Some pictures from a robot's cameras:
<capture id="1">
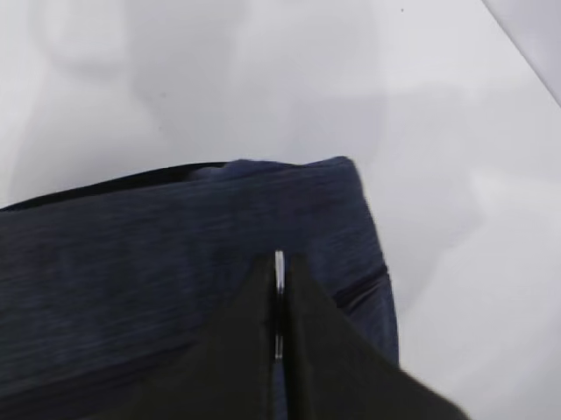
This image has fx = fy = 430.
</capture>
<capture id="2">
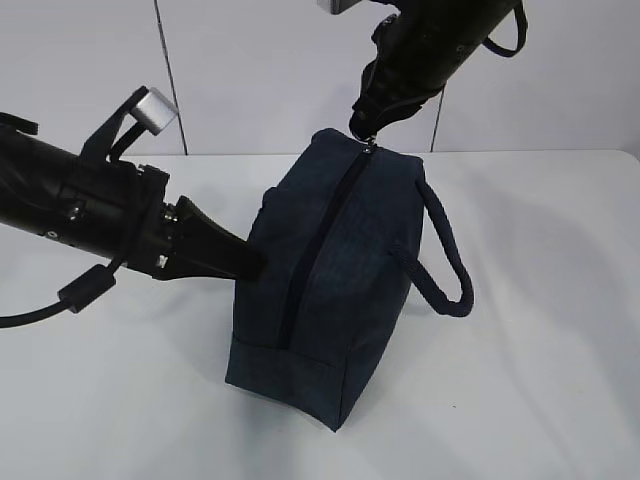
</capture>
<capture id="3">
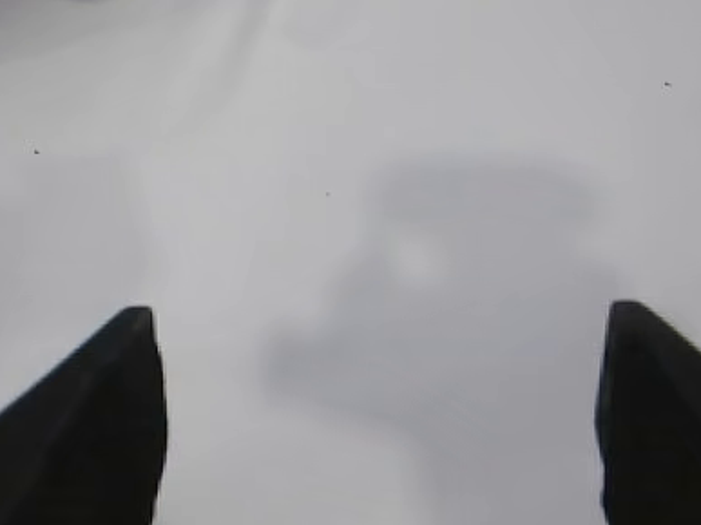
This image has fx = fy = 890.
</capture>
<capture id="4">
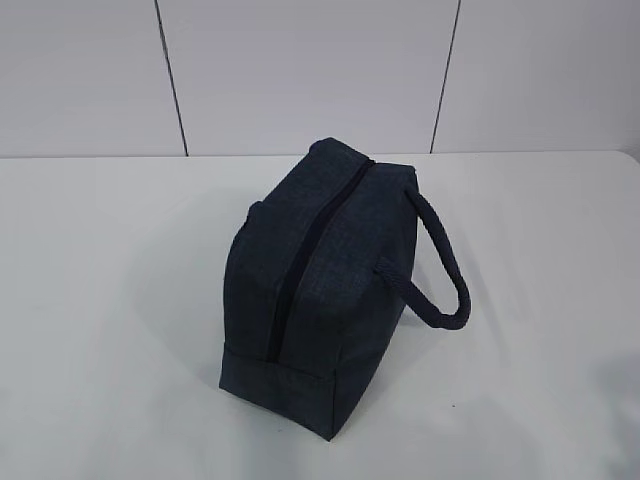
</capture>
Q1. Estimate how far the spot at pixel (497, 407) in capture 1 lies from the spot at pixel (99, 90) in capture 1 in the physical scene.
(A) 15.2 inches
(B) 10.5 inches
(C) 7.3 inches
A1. A

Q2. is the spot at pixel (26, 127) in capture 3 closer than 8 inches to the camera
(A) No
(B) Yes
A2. A

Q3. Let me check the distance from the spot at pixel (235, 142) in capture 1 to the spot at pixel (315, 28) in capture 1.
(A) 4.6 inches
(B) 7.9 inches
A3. A

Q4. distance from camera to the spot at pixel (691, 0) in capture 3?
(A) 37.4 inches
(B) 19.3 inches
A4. B

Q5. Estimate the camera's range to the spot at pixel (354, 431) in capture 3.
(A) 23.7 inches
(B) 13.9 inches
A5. B

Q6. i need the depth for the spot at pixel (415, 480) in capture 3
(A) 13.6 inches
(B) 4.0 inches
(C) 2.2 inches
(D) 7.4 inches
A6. A

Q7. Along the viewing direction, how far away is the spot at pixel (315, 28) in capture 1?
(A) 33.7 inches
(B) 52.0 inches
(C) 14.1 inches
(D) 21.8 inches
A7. C

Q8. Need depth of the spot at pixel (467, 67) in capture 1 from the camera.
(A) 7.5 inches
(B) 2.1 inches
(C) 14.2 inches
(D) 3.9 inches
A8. C

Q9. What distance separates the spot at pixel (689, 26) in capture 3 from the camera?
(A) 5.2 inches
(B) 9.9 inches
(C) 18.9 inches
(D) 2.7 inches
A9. C

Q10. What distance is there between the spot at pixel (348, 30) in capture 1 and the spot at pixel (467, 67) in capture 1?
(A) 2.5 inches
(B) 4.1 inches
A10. B

